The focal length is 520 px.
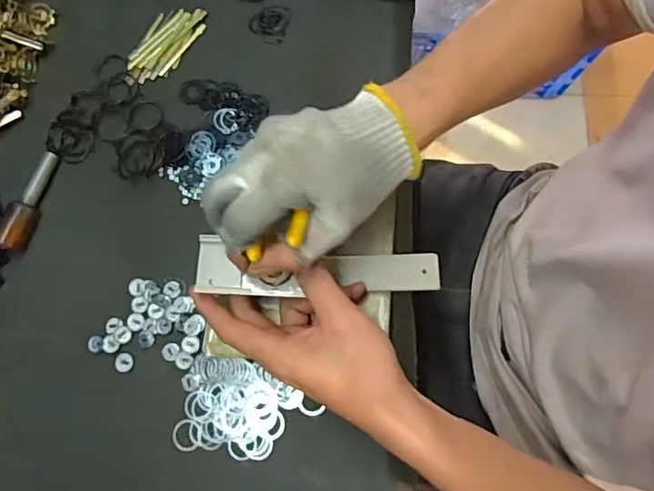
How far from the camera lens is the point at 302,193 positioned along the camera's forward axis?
1.047ft

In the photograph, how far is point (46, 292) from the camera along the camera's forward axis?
0.466m

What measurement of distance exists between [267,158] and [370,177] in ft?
0.224

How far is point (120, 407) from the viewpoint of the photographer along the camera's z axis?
1.453 feet

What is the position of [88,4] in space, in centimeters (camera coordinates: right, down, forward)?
(-24.8, -25.1, 52.9)

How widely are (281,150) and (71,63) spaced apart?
33.6 centimetres

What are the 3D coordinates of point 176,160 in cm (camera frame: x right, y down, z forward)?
(-14.0, -8.0, 48.1)

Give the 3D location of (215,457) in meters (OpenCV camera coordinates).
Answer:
(-0.090, 0.169, 0.432)

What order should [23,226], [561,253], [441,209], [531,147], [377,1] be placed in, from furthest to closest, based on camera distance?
[531,147]
[441,209]
[377,1]
[23,226]
[561,253]

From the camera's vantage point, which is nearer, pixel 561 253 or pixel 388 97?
pixel 388 97

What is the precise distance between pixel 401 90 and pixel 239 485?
327 millimetres

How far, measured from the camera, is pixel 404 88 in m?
0.358

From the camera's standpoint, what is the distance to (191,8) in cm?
52.1

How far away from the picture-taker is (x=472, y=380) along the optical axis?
554 millimetres

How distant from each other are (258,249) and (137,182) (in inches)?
7.86

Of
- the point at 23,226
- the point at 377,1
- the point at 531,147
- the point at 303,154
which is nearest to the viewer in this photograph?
the point at 303,154

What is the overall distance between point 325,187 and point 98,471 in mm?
307

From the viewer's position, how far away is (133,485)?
16.99 inches

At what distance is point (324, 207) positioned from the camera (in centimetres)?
33.1

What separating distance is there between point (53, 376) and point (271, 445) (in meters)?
0.195

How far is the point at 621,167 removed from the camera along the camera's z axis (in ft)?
1.393

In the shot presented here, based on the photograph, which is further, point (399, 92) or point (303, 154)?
point (399, 92)
